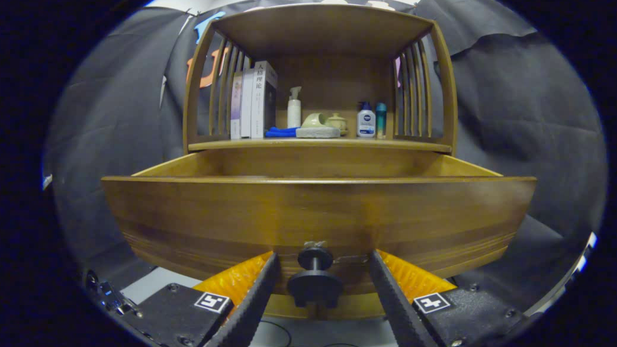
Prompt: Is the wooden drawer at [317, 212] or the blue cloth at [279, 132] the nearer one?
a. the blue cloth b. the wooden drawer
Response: b.

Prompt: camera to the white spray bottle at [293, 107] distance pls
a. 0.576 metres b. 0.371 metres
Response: a.

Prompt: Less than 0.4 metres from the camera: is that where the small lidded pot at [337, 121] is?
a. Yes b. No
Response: b.

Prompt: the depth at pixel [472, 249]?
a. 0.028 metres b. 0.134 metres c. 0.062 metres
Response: b.

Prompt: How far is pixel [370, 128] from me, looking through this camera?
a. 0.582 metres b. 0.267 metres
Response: a.

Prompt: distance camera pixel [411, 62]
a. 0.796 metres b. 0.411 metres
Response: b.

